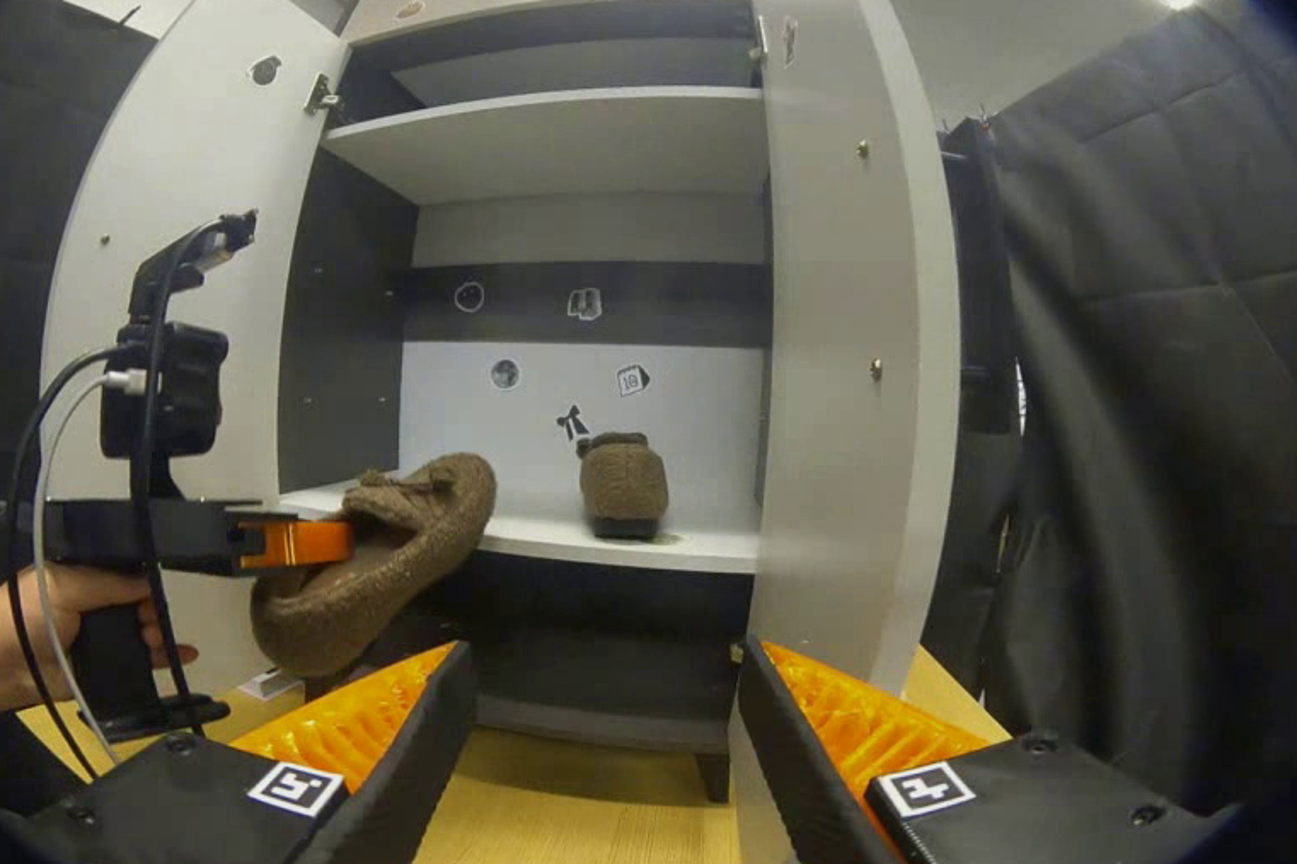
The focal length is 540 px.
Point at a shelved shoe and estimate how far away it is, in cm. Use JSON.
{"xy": [621, 484], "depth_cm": 44.6}
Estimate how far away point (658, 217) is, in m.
0.671
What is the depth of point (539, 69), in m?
0.540
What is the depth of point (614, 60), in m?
0.524
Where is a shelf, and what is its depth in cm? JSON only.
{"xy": [542, 532], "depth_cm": 44.2}
